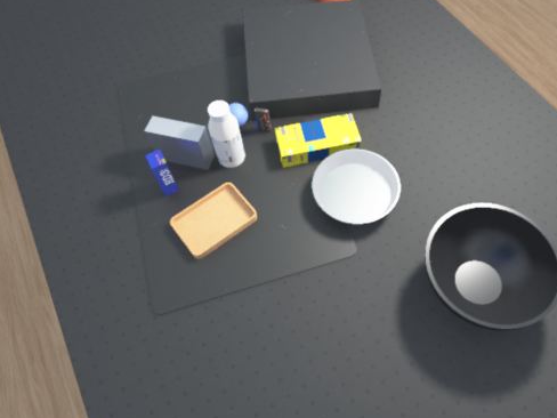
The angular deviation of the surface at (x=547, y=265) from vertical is 20 degrees.
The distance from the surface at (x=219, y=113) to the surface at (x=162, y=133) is 11 cm.
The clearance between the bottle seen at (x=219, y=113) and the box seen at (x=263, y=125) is 5 cm.
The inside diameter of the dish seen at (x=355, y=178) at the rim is 13 cm.
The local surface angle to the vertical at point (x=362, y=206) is 90 degrees.
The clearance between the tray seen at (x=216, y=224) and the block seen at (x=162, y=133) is 5 cm.
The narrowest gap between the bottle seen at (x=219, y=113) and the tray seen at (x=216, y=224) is 4 cm.
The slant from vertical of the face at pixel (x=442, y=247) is 38 degrees.
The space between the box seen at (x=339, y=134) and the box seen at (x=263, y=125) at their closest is 2 cm.
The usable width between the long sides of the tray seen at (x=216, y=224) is 7 cm.
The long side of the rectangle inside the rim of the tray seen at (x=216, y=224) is 11 cm.
